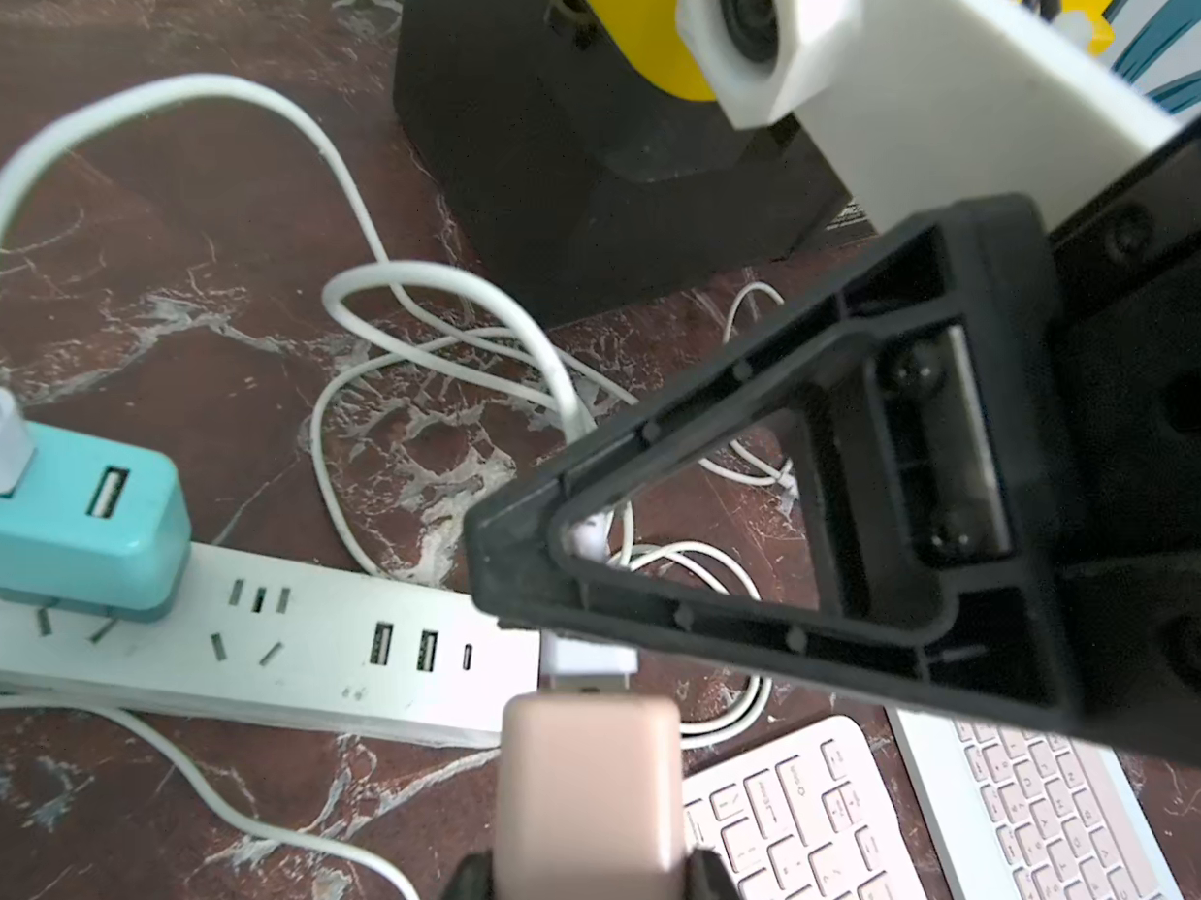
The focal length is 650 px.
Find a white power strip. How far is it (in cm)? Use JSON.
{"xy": [293, 645], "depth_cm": 18.9}
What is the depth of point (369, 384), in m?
0.263
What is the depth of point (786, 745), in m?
0.269
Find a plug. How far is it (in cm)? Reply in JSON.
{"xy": [80, 544], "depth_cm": 13.9}
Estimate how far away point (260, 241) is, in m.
0.269
